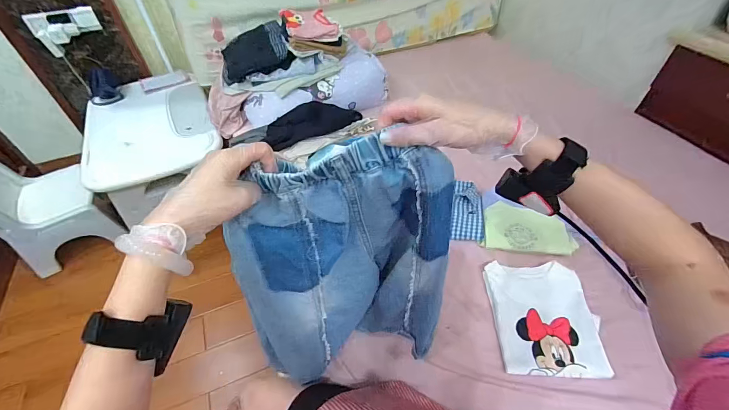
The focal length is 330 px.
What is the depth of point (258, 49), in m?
1.217
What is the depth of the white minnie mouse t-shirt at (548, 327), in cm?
74.3
